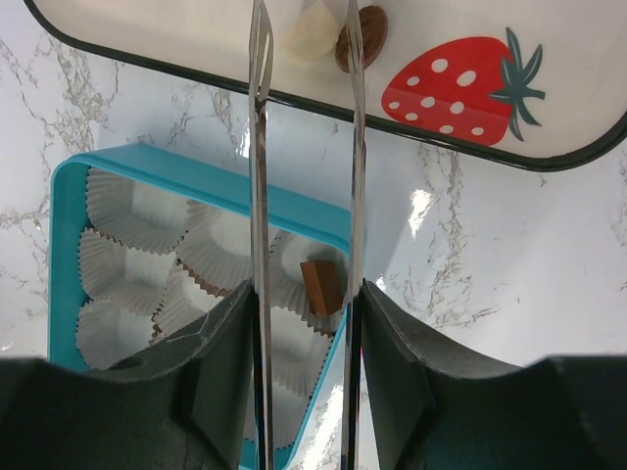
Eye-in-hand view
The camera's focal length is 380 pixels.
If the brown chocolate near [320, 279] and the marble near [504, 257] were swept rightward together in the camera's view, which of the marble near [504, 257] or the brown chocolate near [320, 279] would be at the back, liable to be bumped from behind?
the brown chocolate
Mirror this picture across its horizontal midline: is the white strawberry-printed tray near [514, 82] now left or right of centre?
right
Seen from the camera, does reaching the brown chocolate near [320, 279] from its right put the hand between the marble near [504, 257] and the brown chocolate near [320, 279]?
yes
